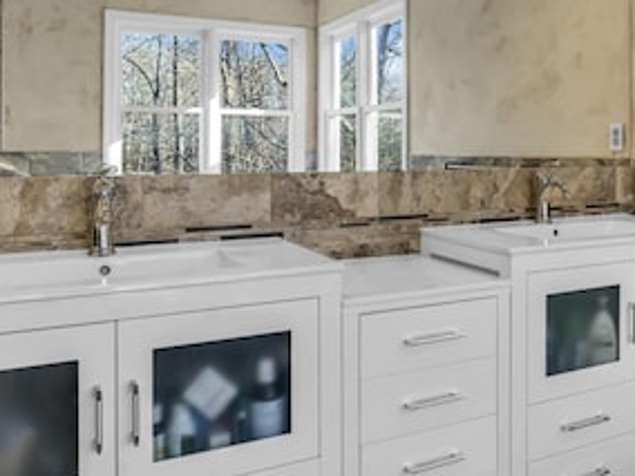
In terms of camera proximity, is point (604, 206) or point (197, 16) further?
point (604, 206)

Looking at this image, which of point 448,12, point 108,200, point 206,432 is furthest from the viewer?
point 448,12

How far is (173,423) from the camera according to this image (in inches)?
57.8

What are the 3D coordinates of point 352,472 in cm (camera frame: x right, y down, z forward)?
(9, 55, 164)

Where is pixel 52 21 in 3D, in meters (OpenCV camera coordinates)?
(-0.67, -0.56, 1.73)

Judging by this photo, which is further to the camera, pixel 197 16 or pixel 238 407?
pixel 197 16

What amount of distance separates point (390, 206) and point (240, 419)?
90 cm

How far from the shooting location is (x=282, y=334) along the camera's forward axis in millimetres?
1531

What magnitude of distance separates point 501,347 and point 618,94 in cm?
134

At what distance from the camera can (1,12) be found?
169 cm

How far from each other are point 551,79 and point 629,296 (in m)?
0.96

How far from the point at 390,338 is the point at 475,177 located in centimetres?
88

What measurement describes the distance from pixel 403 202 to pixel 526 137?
0.62 m

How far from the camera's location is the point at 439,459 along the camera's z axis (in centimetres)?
173

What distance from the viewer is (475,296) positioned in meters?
1.72

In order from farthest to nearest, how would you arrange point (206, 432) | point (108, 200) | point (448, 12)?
point (448, 12) > point (108, 200) > point (206, 432)

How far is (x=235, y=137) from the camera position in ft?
6.25

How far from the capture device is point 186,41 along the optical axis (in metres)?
1.83

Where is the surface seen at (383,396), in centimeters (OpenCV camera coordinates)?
(17, 38, 165)

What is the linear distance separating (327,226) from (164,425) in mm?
817

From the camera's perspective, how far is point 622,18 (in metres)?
2.43

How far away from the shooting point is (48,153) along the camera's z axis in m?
1.77

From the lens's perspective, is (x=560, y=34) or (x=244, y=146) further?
(x=560, y=34)
